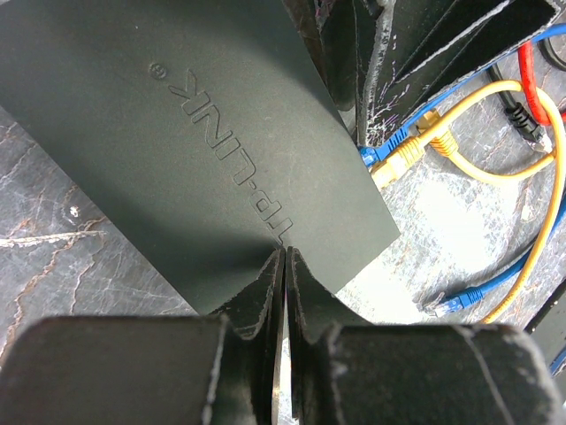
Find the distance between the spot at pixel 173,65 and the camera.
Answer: Roughly 12.0 centimetres from the viewpoint.
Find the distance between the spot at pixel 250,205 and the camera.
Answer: Roughly 14.3 centimetres from the viewpoint.
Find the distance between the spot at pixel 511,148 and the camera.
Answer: Roughly 23.7 centimetres from the viewpoint.
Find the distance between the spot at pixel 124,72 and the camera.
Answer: Roughly 11.5 centimetres from the viewpoint.
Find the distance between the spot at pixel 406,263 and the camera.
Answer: Roughly 22.0 centimetres from the viewpoint.
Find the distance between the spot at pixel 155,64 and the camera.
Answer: Roughly 11.8 centimetres from the viewpoint.
